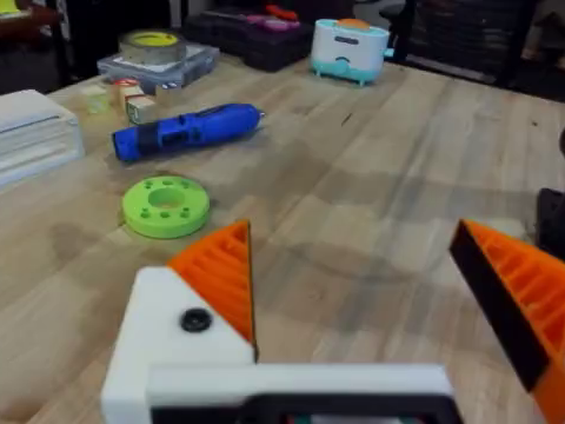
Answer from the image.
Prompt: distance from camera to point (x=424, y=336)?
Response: That's 358 millimeters.

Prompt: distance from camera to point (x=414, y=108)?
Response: That's 753 millimeters.

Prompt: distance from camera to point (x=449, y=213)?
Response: That's 505 millimeters.

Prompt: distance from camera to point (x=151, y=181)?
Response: That's 456 millimeters.

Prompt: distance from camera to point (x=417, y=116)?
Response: That's 725 millimeters.

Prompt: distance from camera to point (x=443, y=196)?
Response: That's 534 millimeters.

